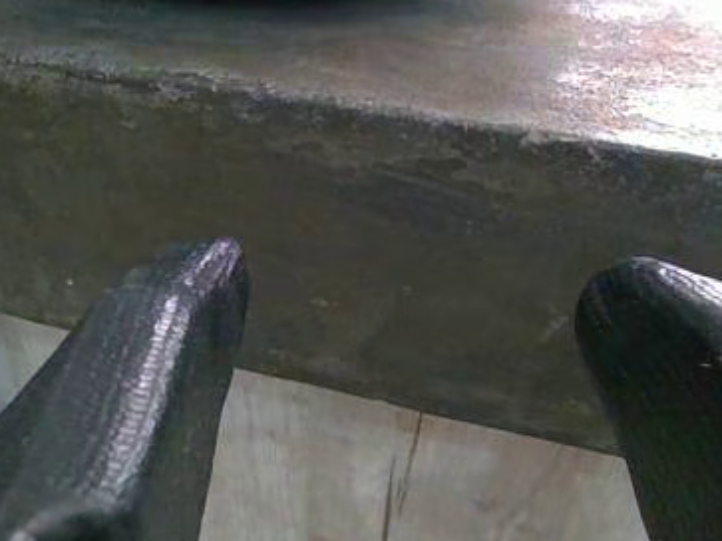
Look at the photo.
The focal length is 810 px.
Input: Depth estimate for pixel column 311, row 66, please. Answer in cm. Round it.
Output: 16
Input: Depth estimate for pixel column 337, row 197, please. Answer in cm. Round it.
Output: 16
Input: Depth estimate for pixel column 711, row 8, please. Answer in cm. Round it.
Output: 20
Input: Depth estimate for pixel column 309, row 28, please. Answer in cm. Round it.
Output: 18
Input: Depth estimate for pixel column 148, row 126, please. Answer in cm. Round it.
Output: 16
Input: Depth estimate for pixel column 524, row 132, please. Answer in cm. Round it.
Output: 14
